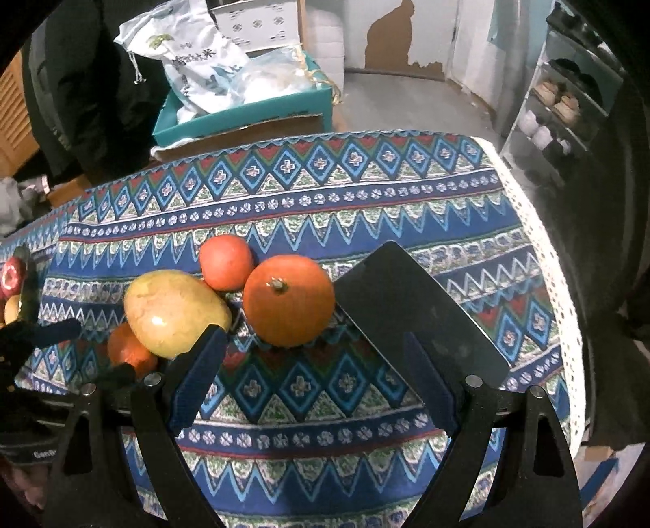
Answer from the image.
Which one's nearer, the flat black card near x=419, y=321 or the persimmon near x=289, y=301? the persimmon
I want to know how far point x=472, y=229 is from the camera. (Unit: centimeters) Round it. 21 cm
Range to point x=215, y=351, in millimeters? 95 mm
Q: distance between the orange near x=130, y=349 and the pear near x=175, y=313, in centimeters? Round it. 6 cm
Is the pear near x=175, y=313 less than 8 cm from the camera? no
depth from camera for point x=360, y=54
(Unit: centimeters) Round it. 110 cm
